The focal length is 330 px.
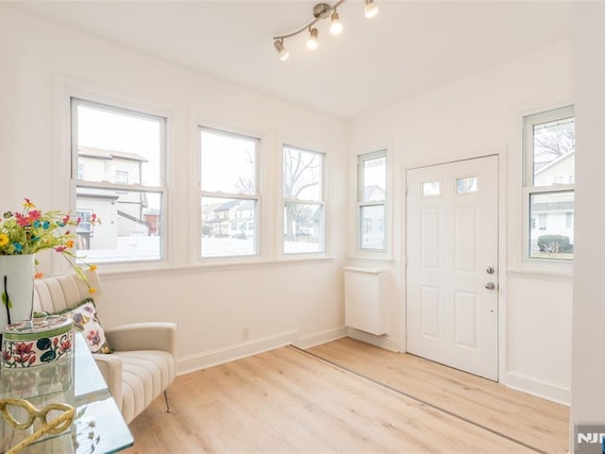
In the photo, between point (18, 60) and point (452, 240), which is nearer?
point (18, 60)

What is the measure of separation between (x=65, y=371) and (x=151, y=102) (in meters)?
2.24

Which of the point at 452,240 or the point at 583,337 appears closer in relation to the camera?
the point at 583,337

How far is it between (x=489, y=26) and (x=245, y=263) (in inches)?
109

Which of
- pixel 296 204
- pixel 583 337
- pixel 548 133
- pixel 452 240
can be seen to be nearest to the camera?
pixel 583 337

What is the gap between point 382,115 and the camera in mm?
3794

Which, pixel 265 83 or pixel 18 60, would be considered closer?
pixel 18 60

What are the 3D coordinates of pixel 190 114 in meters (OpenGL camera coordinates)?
(-1.00, 1.02, -2.93)

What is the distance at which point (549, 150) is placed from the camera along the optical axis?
2622 mm

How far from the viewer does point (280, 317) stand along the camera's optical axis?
354 centimetres

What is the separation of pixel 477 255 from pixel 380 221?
1177 mm

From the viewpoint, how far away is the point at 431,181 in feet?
10.9

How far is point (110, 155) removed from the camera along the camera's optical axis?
260cm

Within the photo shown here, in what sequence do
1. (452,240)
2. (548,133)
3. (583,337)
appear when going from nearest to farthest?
(583,337)
(548,133)
(452,240)

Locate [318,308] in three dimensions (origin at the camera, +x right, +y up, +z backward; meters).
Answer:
(0.19, -0.98, -3.89)

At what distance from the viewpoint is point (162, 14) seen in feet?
7.25

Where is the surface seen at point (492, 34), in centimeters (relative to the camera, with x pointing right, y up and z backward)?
(140, 142, -240)

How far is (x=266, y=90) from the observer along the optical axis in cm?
336

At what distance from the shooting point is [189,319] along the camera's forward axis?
2911 millimetres

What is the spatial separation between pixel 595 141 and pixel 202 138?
2.83m

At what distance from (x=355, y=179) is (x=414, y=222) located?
1.00 m

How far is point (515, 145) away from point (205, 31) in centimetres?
264

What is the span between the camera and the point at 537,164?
2677 mm
